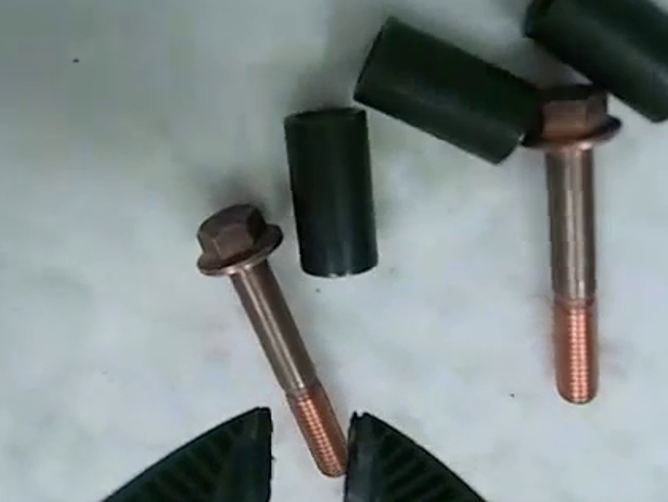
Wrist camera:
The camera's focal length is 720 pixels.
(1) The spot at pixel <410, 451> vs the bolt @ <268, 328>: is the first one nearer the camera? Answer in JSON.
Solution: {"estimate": true}
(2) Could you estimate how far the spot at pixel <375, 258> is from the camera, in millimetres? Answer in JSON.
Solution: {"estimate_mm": 171}
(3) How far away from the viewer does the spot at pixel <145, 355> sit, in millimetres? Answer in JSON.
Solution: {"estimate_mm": 184}
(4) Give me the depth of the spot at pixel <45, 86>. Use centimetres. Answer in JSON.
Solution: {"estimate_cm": 15.7}
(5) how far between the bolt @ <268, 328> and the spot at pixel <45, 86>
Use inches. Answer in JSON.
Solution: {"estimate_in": 2.9}
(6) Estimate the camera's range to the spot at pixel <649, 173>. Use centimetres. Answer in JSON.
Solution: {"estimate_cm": 17.8}
